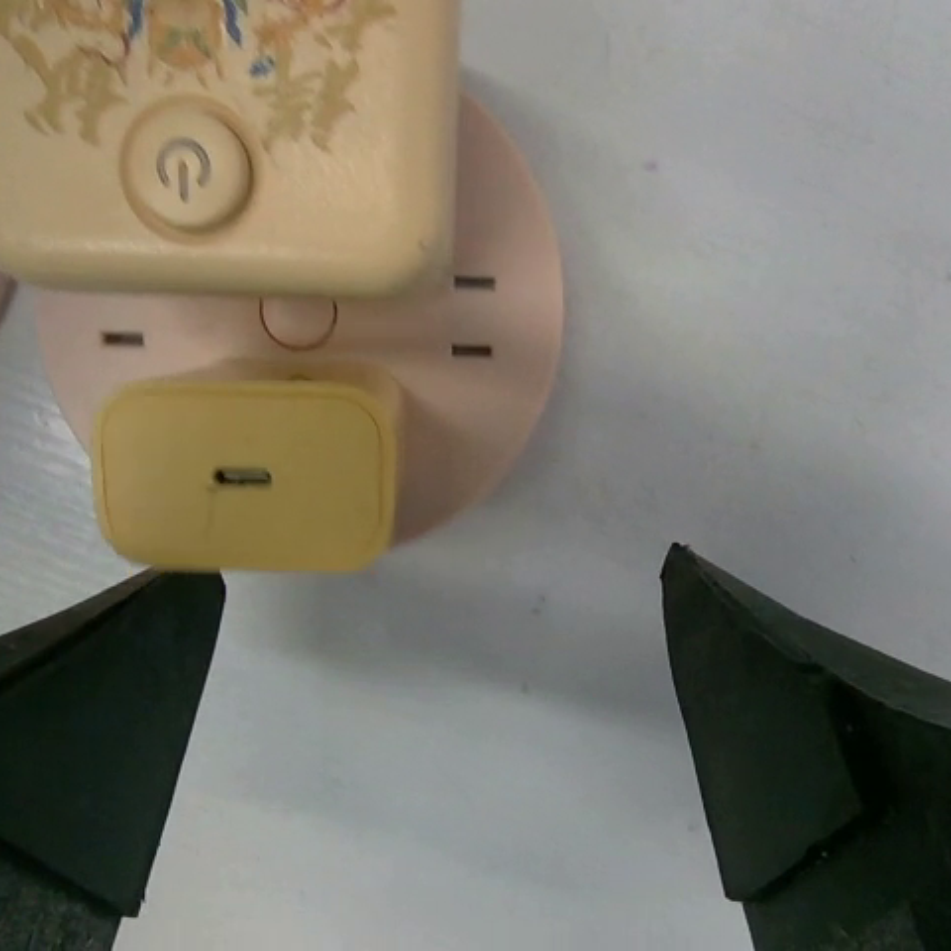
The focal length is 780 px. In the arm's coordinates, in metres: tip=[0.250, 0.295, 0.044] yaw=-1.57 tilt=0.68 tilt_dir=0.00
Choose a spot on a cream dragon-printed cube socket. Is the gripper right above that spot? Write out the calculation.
Cream dragon-printed cube socket: at (205, 147)
Going straight down, the gripper lands at: (444, 521)
Gap right in the image ≈ -0.023 m
Gap up in the image ≈ 0.065 m
Image right, in the arm's axes = (cos(yaw), sin(yaw)) = (cos(-1.57), sin(-1.57)) = (0.001, -1.000)
Image up, in the arm's axes = (-sin(yaw), cos(yaw)) = (1.000, 0.001)
Move = gap right × image right + gap up × image up = -0.023 × (0.001, -1.000) + 0.065 × (1.000, 0.001) = (0.065, 0.023) m
New position = tip + move = (0.250, 0.295) + (0.065, 0.023) = (0.315, 0.318) m
Length of the move = √(0.065² + 0.023²) = 0.069 m
Lined up (within 0.02 m)? 0.069 ≥ 0.02, so no
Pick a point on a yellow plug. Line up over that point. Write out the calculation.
Yellow plug: at (258, 466)
Going straight down, the gripper lands at: (444, 521)
Gap right in the image ≈ -0.023 m
Gap up in the image ≈ 0.027 m
Image right, in the arm's axes = (cos(yaw), sin(yaw)) = (cos(-1.57), sin(-1.57)) = (0.001, -1.000)
Image up, in the arm's axes = (-sin(yaw), cos(yaw)) = (1.000, 0.001)
Move = gap right × image right + gap up × image up = -0.023 × (0.001, -1.000) + 0.027 × (1.000, 0.001) = (0.027, 0.023) m
New position = tip + move = (0.250, 0.295) + (0.027, 0.023) = (0.277, 0.318) m
Length of the move = √(0.027² + 0.023²) = 0.035 m
Lined up before the move (within 0.02 m)? 0.035 ≥ 0.02, so no
